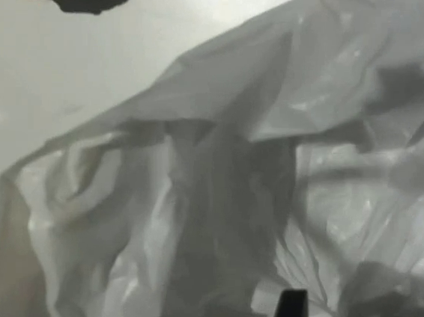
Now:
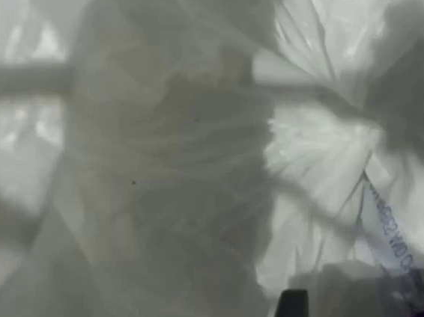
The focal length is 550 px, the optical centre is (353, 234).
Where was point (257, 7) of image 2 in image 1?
[269, 248]
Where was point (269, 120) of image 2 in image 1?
out of view
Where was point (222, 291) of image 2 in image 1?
out of view
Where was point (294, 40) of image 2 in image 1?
[295, 269]
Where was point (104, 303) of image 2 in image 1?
out of view
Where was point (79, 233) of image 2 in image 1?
out of view
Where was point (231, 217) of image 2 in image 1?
out of view
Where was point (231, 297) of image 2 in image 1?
out of view
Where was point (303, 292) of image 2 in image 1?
on the gripper
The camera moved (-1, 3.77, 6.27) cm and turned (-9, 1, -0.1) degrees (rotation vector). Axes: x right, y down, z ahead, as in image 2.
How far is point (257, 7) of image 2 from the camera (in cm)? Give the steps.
Match in image 1: (269, 248)
Lens distortion: small
Corrected for the turn = (269, 248) rotated by (9, -1, 0.1) degrees = (258, 161)
Disparity in y = 161 − 7 = 154 px
Pixels from centre = 161 − 234 = -73 px
Depth = (focal length × move down − pixels from centre × move ahead) / disparity = (550 × 3.77 − (-73) × 6.27) / 154 = (2073.5 − (-457.71)) / 154 = 2531.21 / 154 = 16.4 cm
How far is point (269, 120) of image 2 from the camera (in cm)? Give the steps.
Match in image 1: out of view, so can't triangulate
Estimated depth ≈ 17.7 cm
